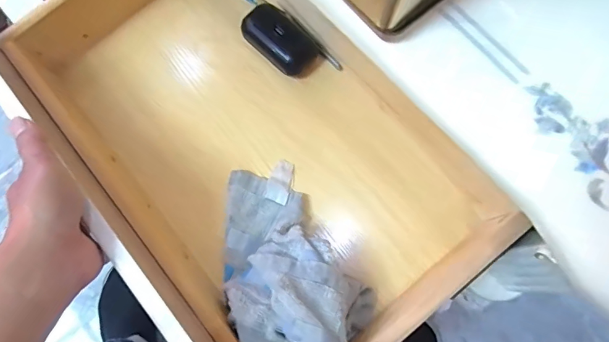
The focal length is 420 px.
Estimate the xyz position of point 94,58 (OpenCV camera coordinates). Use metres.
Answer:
(-0.248, -0.132, 0.487)

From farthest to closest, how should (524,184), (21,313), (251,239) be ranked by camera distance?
(251,239)
(524,184)
(21,313)

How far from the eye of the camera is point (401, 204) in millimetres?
453

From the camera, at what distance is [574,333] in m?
0.738

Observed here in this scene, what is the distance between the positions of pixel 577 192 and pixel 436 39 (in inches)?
5.48

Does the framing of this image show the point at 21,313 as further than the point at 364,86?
No

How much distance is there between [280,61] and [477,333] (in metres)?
0.570

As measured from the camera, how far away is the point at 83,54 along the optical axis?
0.481 m

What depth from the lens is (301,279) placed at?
0.359 m

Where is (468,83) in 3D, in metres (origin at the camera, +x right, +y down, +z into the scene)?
(0.115, -0.061, 0.311)

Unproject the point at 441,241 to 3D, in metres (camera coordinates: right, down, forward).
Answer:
(0.139, 0.072, 0.440)

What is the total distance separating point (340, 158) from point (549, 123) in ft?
0.693

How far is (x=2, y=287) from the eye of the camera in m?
0.244

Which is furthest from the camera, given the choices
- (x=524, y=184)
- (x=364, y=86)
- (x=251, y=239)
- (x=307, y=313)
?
(x=364, y=86)

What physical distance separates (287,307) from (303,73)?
0.876ft

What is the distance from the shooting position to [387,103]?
1.536 ft

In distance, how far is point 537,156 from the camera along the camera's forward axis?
298mm

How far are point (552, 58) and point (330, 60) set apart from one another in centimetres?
23.2

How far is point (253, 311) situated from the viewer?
35.2 centimetres

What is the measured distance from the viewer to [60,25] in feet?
1.436

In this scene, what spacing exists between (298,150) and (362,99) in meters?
0.090

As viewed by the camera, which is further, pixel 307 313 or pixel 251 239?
pixel 251 239

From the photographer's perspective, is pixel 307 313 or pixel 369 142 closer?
pixel 307 313
